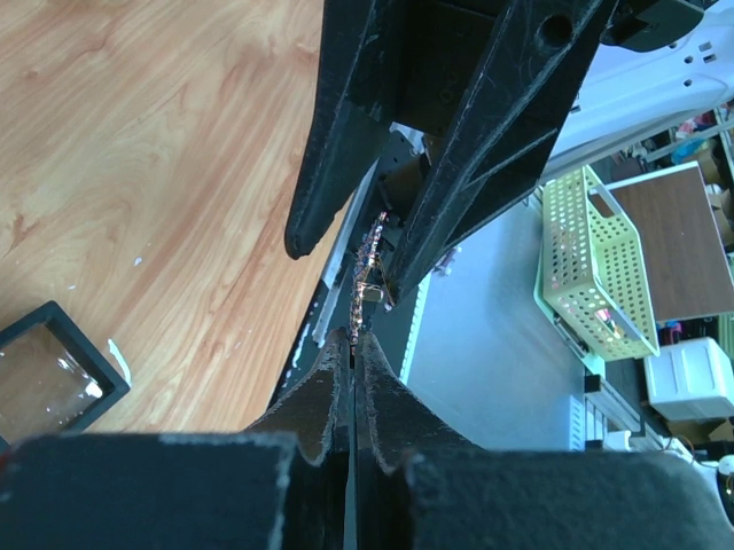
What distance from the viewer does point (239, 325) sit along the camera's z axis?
38.1 centimetres

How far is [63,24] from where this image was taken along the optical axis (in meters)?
0.351

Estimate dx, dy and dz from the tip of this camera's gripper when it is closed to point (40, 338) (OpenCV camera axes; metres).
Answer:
(-0.186, 0.018, 0.133)

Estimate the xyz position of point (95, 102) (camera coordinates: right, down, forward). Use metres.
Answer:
(-0.196, -0.124, 0.352)

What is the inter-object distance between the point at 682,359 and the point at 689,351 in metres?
0.070

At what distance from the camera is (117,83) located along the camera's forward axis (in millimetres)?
369

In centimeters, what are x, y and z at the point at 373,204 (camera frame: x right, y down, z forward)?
(0.7, -7.5, 53.1)

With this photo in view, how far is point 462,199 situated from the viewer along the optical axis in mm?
139

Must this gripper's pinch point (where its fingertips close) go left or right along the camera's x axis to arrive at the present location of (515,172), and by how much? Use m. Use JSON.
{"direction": "right", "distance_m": 0.056}

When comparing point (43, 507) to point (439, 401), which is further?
point (439, 401)

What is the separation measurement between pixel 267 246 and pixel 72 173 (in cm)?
15.5

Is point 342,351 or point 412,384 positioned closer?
point 342,351

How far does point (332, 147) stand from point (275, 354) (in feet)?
0.928

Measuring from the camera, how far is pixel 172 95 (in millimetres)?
400

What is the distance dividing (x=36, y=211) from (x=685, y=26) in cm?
37.2

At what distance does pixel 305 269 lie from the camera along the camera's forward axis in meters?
0.447

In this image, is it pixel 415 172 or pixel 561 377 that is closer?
pixel 415 172

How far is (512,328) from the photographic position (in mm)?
680

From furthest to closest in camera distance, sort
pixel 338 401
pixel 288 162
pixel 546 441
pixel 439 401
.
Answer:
1. pixel 546 441
2. pixel 439 401
3. pixel 288 162
4. pixel 338 401

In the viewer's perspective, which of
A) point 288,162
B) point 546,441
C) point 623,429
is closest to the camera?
point 288,162

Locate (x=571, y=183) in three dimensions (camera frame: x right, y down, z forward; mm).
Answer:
(347, -155, 846)

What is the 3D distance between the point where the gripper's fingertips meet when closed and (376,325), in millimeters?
339

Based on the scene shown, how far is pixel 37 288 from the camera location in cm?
29.1

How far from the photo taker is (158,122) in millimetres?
384

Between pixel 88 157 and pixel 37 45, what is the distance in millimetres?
84

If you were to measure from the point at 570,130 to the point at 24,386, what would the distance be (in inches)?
17.88

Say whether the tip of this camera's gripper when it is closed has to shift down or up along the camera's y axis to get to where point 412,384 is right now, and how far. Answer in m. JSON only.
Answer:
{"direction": "down", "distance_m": 0.092}
